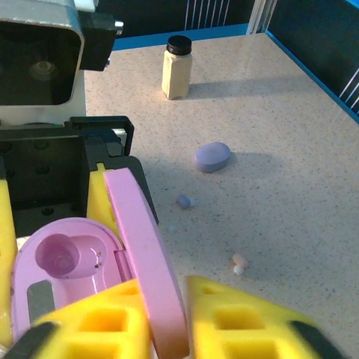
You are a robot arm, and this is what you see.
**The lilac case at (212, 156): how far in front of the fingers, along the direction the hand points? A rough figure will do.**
35 centimetres

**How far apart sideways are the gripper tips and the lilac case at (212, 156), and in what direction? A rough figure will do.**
right: 7 centimetres

